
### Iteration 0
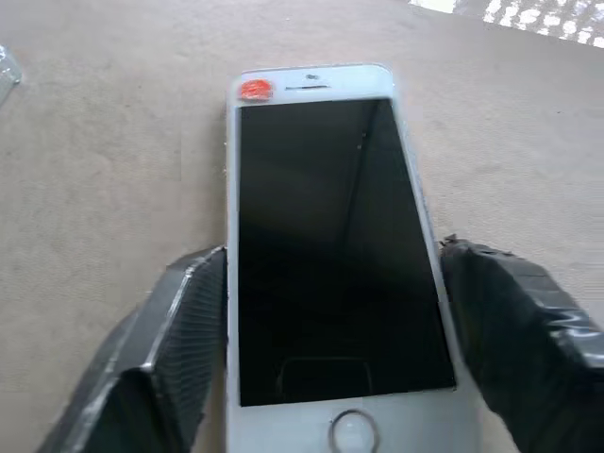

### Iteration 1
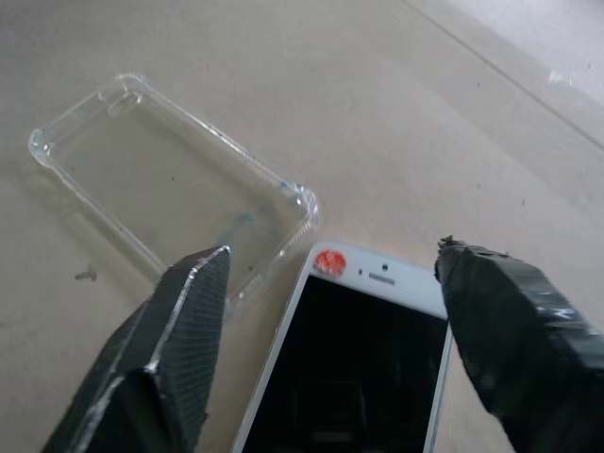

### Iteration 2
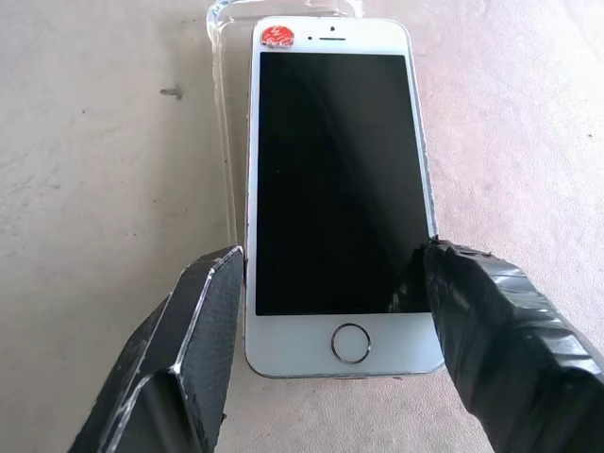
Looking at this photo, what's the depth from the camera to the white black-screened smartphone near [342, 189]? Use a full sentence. The white black-screened smartphone near [342, 189] sits 11.0 centimetres from the camera.
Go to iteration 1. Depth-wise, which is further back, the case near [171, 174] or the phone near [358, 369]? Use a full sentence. Checking the case near [171, 174] against the phone near [358, 369], the farther from the camera turns out to be the case.
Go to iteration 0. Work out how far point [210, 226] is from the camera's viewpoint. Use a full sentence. The range from the camera to point [210, 226] is 11.4 centimetres.
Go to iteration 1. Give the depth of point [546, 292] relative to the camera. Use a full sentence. The scene depth at point [546, 292] is 6.8 centimetres.
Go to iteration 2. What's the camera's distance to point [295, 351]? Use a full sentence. The distance between the camera and point [295, 351] comes out to 9.5 centimetres.
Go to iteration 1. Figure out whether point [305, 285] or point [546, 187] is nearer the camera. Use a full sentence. Of point [546, 187] and point [305, 285], the lower depth value goes to point [305, 285].
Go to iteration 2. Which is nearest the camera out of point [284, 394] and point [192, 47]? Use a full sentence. Depth-wise, of point [284, 394] and point [192, 47], the nearer is point [284, 394].
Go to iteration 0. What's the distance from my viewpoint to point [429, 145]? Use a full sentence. The distance between the lens and point [429, 145] is 13.3 centimetres.
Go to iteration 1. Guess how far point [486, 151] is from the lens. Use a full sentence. Point [486, 151] sits 16.8 centimetres from the camera.
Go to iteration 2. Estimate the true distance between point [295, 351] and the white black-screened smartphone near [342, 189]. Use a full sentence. Measured in 3D, the distance from point [295, 351] to the white black-screened smartphone near [342, 189] is 4.8 centimetres.
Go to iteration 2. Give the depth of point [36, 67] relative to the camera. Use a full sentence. The photo places point [36, 67] at a depth of 13.8 centimetres.
